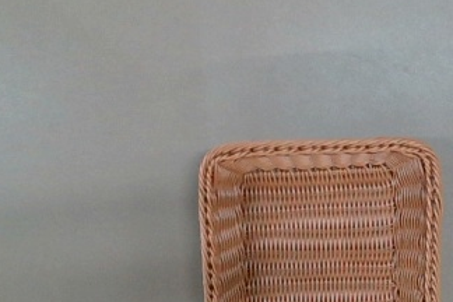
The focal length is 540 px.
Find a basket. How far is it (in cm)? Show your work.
Pixel: (319, 229)
Edges: (206, 300), (438, 294)
Span in the image = sqrt((438 - 206)**2 + (300 - 294)**2) = 232 px
Real span ~ 24.0 cm
Distance = focal length * real span / span in the image = 540 * 24.0 / 232 = 55.9 cm
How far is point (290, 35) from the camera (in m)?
0.578
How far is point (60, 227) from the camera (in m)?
0.612
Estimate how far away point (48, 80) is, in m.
0.591
